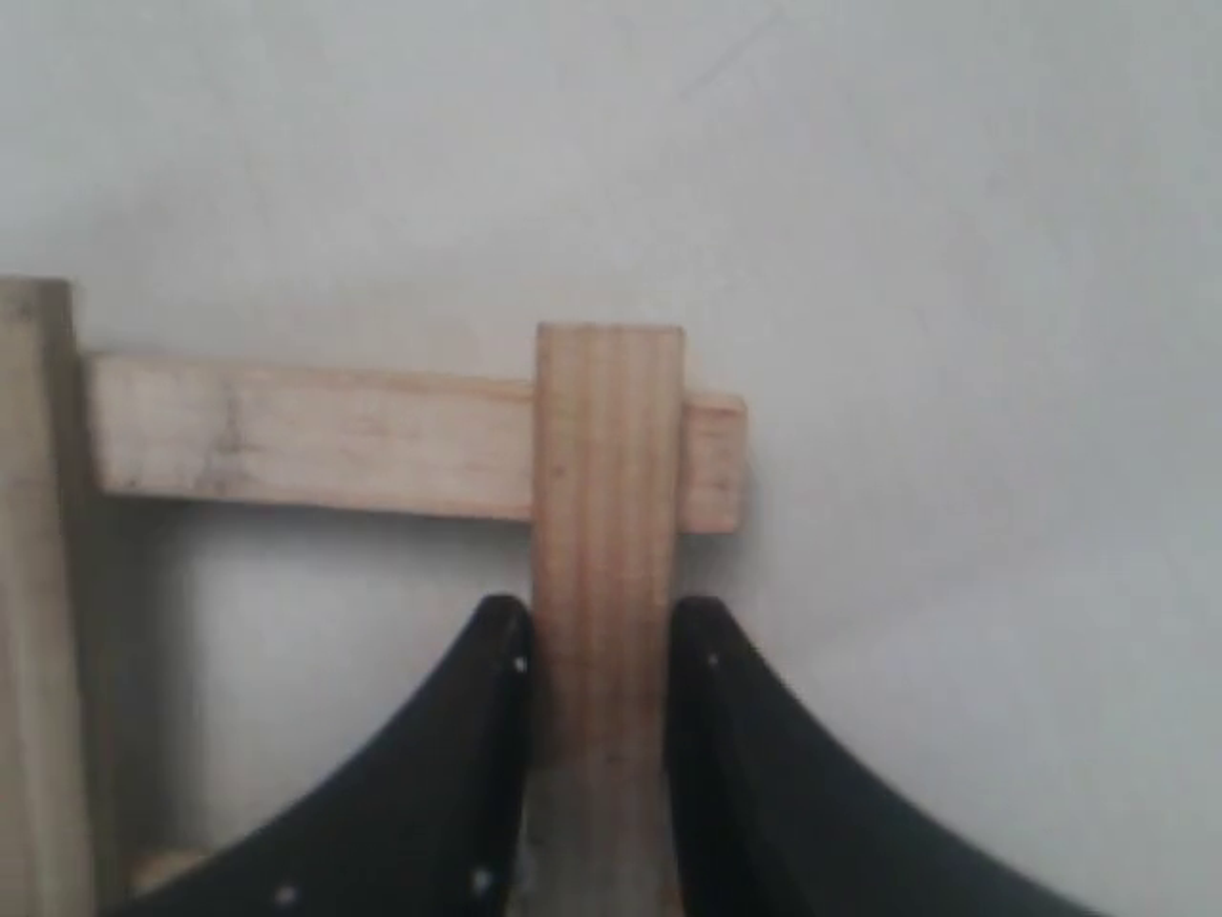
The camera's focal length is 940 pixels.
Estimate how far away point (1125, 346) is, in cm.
14.0
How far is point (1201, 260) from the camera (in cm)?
13.8
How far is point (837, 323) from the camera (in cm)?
13.6
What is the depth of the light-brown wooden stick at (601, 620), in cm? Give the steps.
Physical size ≈ 1.5 cm
Edge pixels: (538, 620), (665, 622)
Apparent size = √((665 - 538)² + (622 - 620)²) = 127 px
Distance from the camera = focal length × physical size / apparent size = 940 × 1.5 / 127 = 11.1 cm
